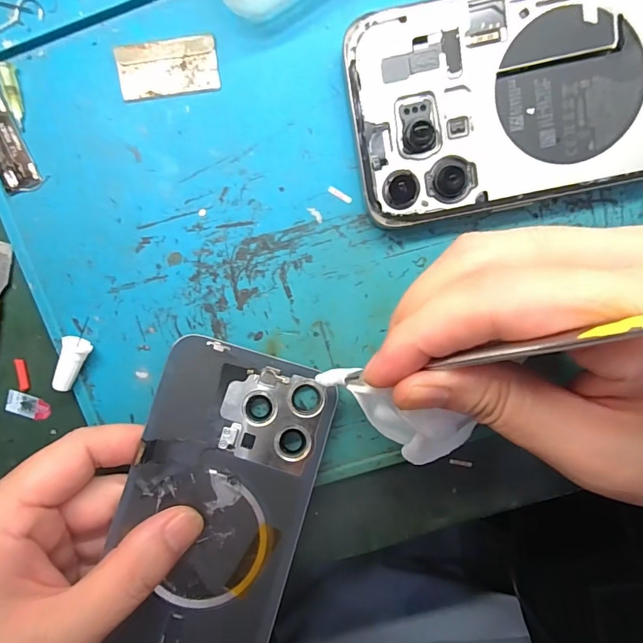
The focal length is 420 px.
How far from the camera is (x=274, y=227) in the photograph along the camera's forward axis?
0.576 feet

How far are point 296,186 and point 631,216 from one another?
13.5cm

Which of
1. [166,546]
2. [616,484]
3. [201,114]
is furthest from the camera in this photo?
[201,114]

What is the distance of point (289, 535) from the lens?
16.7 centimetres

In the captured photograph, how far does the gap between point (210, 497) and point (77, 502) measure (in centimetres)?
5.2

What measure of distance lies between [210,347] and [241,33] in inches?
4.83

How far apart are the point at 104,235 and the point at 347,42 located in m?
0.121

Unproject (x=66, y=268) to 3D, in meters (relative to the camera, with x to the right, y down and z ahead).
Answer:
(-0.109, -0.022, 0.175)

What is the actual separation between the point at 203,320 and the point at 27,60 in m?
0.121

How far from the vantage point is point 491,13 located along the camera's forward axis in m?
0.161

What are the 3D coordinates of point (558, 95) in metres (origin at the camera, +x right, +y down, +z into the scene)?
(0.087, -0.083, 0.165)

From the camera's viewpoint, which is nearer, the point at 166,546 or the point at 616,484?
the point at 616,484

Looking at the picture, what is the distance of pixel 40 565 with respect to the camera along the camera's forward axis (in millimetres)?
137

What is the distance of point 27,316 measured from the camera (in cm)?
17.9

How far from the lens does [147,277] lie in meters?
0.176

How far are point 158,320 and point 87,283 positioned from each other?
0.033 meters

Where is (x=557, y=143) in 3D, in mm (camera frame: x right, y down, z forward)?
(88, -66, 167)

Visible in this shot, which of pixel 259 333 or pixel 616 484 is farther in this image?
pixel 259 333

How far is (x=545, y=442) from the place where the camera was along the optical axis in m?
0.120

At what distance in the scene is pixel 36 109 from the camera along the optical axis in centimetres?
16.8

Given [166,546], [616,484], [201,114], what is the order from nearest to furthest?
[616,484]
[166,546]
[201,114]

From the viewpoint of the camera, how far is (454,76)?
0.163 metres

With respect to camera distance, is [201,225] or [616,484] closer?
[616,484]
